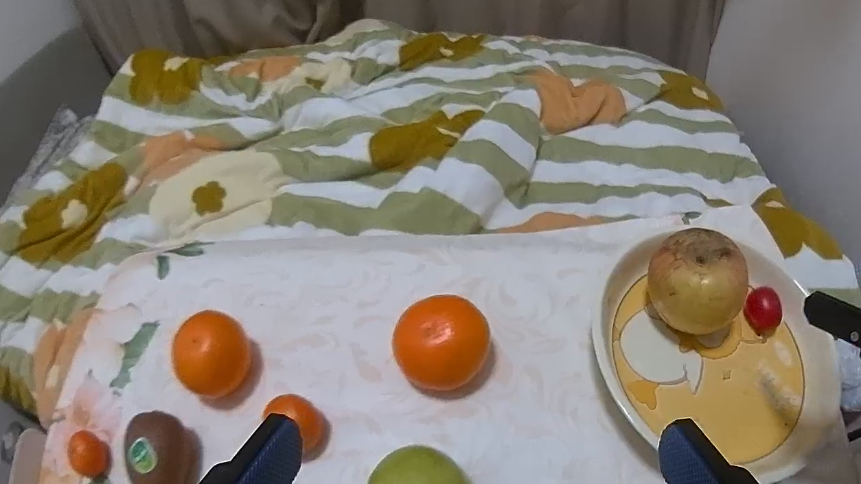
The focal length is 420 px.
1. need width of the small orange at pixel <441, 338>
Roughly 5.7 centimetres.
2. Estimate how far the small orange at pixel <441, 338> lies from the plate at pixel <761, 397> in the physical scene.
That's roughly 22.5 centimetres.
